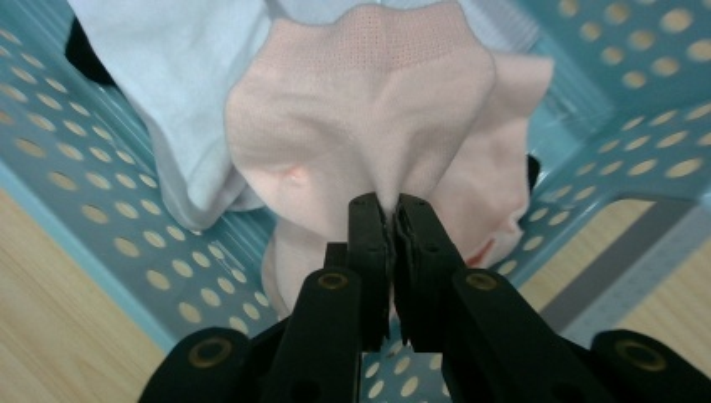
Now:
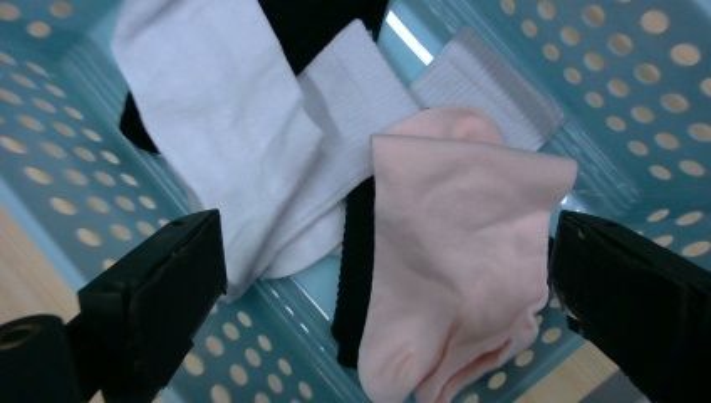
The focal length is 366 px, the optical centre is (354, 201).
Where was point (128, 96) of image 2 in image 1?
[73, 20]
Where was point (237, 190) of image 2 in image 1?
[200, 113]
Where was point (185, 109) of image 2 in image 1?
[139, 32]
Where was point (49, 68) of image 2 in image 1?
out of view
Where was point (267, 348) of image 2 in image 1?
[242, 281]
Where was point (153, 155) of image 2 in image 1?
[107, 88]
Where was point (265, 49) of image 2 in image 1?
out of view
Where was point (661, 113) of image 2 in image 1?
[636, 7]
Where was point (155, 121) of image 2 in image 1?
[105, 46]
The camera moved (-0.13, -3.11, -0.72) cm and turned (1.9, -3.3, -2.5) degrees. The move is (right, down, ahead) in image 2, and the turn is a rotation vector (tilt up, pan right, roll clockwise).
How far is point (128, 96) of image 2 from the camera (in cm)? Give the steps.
Same point in image 1: (73, 20)
Lens distortion: small
Corrected for the turn = (73, 20) rotated by (-1.9, 3.3, 2.5) degrees = (116, 31)
Shift in y = 31 − 96 = -65 px
Pixels from centre = 31 − 201 = -170 px
Depth = (focal length × move down − pixels from centre × move ahead) ÷ shift = (366 × (-3.11) − (-170) × (-0.72)) ÷ (-65) = (-1138.26 − 122.4) ÷ (-65) = -1260.66 ÷ (-65) = 19.4 cm
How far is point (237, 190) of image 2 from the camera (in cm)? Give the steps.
Same point in image 1: (200, 113)
Lens distortion: small
Corrected for the turn = (200, 113) rotated by (-1.9, 3.3, 2.5) degrees = (229, 122)
Shift in y = 122 − 190 = -68 px
Pixels from centre = 122 − 201 = -79 px
Depth = (focal length × move down − pixels from centre × move ahead) ÷ shift = (366 × (-3.11) − (-79) × (-0.72)) ÷ (-68) = (-1138.26 − 56.88) ÷ (-68) = -1195.14 ÷ (-68) = 17.6 cm
